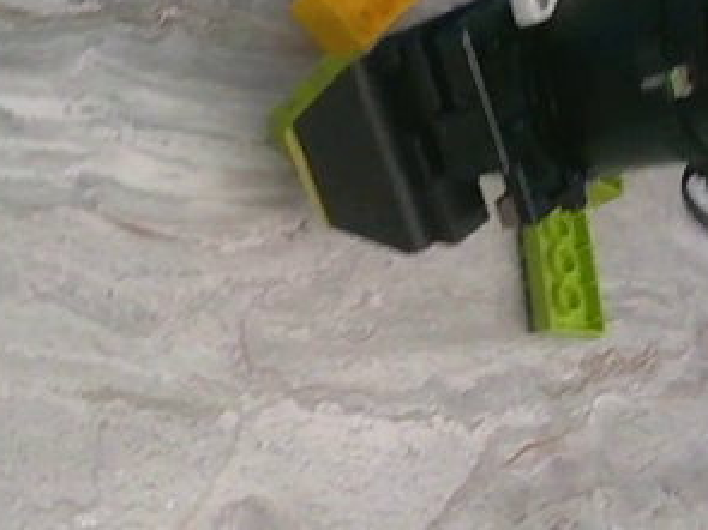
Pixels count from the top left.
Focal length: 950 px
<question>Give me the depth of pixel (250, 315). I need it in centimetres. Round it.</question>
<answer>32</answer>
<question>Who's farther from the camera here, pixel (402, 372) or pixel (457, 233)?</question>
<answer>pixel (402, 372)</answer>
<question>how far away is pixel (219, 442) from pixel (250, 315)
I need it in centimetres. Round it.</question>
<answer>5</answer>
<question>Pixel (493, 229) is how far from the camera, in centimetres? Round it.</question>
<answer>40</answer>
